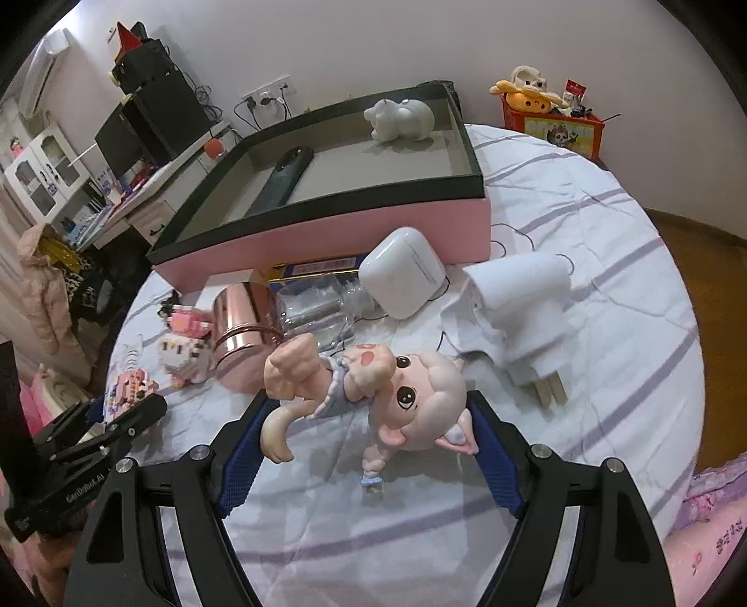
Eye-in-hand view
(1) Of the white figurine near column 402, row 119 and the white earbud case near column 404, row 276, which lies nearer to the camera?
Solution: the white earbud case
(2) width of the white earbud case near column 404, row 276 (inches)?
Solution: 1.6in
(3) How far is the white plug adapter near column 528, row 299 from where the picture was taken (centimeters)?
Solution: 9.7cm
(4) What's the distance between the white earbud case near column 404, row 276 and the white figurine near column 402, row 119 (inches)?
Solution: 8.0in
